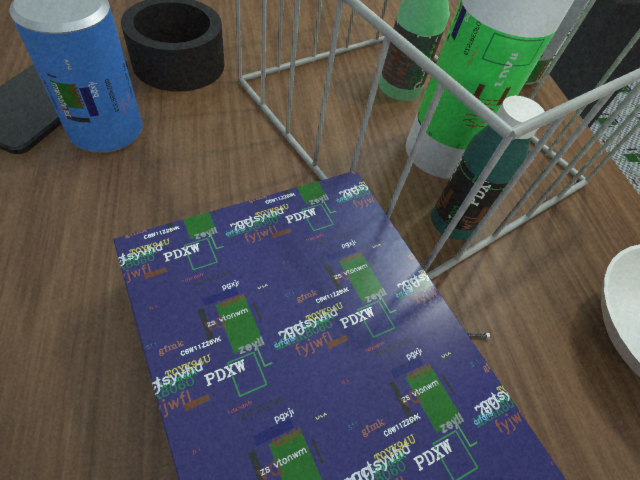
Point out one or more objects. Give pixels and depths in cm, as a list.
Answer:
- can [81,69]: 32.2 cm
- bottle [475,164]: 32.3 cm

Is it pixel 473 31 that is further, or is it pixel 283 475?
pixel 473 31

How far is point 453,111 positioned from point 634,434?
281 millimetres

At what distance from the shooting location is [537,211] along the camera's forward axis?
41.0cm

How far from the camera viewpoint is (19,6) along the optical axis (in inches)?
11.84

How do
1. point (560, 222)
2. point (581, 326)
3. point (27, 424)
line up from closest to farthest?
point (27, 424)
point (581, 326)
point (560, 222)

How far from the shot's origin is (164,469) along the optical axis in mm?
260

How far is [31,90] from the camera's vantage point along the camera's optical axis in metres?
0.42

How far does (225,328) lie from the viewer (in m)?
0.26

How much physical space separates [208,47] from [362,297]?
1.029 ft

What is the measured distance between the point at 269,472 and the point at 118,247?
16.5 cm

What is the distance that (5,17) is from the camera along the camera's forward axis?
0.49 metres

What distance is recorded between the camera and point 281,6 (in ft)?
1.42

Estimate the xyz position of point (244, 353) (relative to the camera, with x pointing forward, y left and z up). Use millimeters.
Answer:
(248, 44, -66)

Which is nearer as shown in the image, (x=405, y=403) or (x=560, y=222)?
(x=405, y=403)

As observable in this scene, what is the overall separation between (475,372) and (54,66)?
362mm

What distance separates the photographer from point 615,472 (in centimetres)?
29.1

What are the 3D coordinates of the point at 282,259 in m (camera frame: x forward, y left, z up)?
(0.287, 0.025, -0.013)
